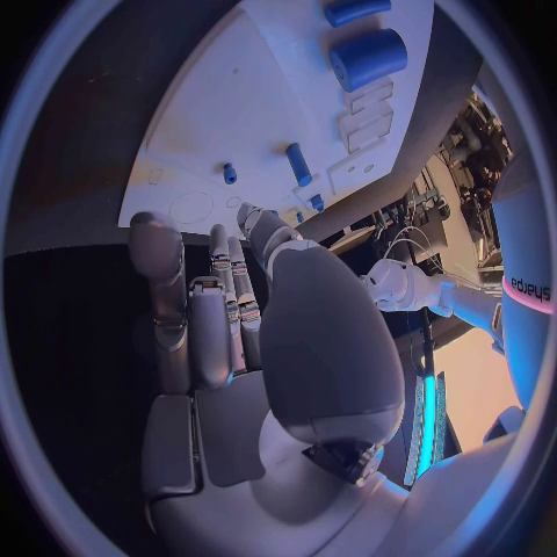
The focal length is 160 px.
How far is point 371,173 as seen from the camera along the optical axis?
27.7 cm

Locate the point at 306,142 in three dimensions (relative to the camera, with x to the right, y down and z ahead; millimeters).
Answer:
(40, -135, 164)

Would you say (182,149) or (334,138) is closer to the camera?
(182,149)

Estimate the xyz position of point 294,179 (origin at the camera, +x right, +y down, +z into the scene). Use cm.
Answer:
(3.1, -12.5, 22.8)

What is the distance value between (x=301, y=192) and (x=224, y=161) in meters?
0.159

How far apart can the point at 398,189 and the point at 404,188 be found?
41 millimetres

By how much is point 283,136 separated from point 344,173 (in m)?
0.155

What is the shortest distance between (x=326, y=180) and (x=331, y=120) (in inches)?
4.73

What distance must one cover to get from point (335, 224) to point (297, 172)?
511 millimetres

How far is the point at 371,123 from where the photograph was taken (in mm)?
131

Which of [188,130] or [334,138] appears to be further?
[334,138]

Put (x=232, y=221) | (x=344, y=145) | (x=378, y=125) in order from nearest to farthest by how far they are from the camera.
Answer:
(x=378, y=125), (x=344, y=145), (x=232, y=221)

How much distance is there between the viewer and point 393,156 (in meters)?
0.235

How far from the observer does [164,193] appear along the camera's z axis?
0.469 ft

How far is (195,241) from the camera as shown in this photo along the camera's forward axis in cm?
29.1

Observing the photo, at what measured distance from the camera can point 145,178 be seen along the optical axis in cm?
11.2

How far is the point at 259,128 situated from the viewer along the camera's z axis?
0.419ft

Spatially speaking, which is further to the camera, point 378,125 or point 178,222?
point 178,222

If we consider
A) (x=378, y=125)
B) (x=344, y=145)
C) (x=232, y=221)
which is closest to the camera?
(x=378, y=125)

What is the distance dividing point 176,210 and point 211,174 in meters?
0.068

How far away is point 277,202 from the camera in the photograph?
10.87 inches

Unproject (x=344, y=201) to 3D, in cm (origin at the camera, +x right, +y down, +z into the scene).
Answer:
(19.5, -17.3, 39.5)

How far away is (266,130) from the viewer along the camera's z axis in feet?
0.436
